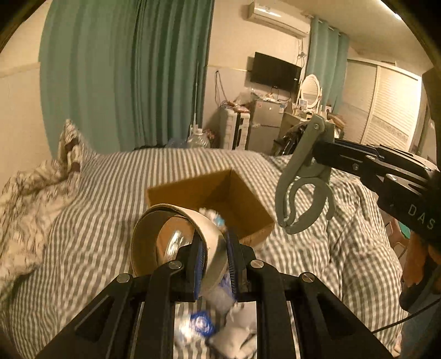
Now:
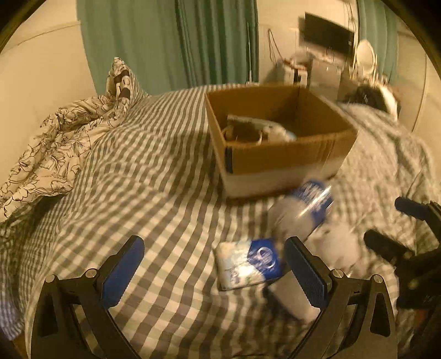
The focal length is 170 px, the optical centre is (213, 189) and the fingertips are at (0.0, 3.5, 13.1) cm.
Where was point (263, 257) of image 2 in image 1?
[200, 323]
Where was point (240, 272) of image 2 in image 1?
[186, 335]
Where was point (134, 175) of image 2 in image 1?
[97, 265]
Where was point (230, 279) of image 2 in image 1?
[181, 340]
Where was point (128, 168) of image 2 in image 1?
[91, 257]
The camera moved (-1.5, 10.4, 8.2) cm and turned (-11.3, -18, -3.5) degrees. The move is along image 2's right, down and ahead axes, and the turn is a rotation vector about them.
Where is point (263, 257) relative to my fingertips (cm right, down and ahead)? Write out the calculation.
In image 1: (200, 323)
Lens distortion: too large to triangulate
Estimated depth ≈ 17.5 cm
Right of the camera ≈ 5.6 cm
Down from the camera ≈ 7.7 cm
Offset = (right, down, depth) − fingertips = (5.6, 7.7, 17.5) − (0.0, 3.5, 13.1) = (5.6, 4.2, 4.4) cm
If I closed now, would that point be between the fingertips? no
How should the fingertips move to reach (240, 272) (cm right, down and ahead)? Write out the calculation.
In image 1: (186, 335)
Lens distortion: too large to triangulate
Estimated depth ≈ 15.9 cm
Right of the camera ≈ 2.7 cm
Down from the camera ≈ 8.6 cm
Offset = (right, down, depth) − fingertips = (2.7, 8.6, 15.9) − (0.0, 3.5, 13.1) = (2.7, 5.1, 2.8) cm
If I closed now, would that point be between the fingertips? no
